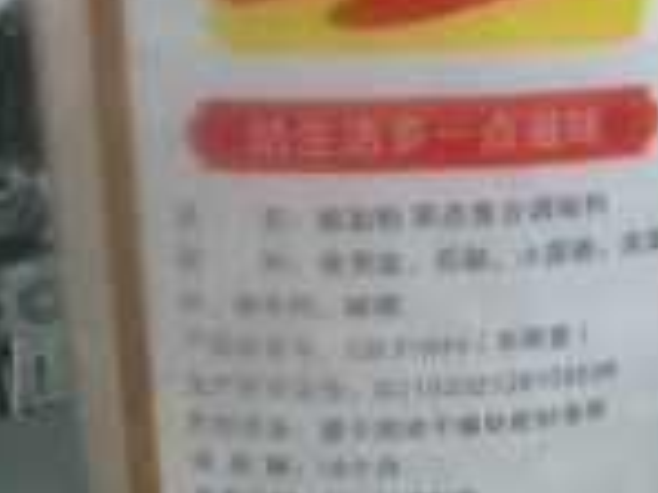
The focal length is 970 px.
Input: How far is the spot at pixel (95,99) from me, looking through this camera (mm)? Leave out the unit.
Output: 85
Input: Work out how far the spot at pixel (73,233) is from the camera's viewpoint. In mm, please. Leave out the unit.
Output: 93
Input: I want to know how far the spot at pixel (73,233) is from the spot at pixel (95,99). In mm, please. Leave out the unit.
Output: 15
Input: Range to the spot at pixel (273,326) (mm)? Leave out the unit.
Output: 90
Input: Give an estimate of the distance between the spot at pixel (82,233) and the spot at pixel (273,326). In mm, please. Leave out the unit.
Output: 20
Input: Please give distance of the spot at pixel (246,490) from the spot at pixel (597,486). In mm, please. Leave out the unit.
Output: 35
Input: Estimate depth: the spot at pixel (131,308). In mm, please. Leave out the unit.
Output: 92
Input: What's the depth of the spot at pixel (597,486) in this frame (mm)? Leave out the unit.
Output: 98
